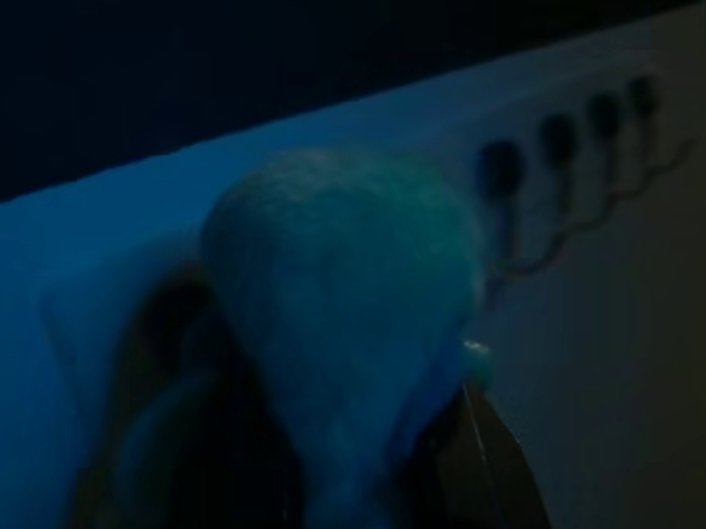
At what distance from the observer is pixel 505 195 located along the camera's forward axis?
199 millimetres

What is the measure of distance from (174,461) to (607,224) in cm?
20.3

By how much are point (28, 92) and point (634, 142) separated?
216 mm

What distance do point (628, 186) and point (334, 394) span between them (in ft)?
0.69

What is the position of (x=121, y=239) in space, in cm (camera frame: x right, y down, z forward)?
(-4.6, -0.5, 12.6)

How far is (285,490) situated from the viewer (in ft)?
0.23

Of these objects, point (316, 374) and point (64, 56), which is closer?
point (316, 374)

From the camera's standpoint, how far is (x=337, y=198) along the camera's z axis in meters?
0.07

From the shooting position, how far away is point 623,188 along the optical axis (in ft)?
0.82

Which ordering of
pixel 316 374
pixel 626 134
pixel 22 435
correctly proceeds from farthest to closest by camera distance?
1. pixel 626 134
2. pixel 22 435
3. pixel 316 374

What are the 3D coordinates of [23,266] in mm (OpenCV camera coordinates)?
(-60, 1, 114)

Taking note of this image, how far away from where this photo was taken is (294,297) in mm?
70

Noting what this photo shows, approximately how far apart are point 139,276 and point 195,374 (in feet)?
0.14

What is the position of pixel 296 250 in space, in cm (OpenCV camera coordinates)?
(-0.6, -0.1, 7.0)

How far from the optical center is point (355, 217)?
0.07 m

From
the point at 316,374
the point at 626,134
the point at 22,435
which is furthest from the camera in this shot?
the point at 626,134

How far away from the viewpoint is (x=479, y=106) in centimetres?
19.9

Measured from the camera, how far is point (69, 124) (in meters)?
0.12

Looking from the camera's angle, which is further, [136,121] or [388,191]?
[136,121]

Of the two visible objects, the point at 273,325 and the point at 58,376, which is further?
the point at 58,376

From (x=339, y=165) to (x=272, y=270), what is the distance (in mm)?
18

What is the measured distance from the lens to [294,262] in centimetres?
7.0
